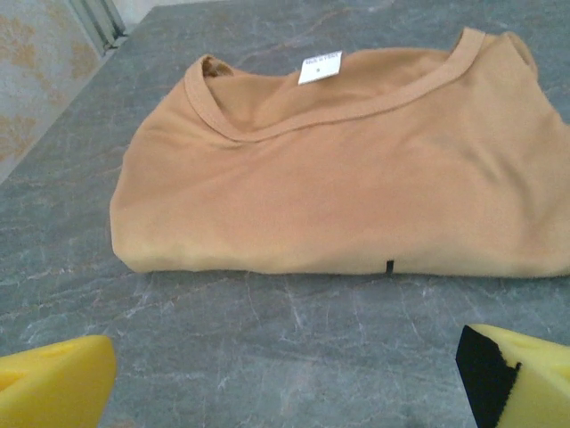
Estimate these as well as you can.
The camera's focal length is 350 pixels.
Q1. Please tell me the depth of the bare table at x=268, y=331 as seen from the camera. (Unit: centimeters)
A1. About 16.2 cm from the camera.

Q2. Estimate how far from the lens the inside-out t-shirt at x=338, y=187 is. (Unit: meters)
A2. The inside-out t-shirt at x=338, y=187 sits about 0.169 m away.

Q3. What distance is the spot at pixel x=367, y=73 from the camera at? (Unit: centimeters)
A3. Looks like 20.8 cm.

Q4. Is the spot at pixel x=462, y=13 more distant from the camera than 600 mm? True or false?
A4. False

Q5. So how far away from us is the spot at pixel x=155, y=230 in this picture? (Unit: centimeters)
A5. About 16.5 cm from the camera.

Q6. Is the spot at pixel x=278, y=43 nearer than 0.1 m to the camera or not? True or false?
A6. False

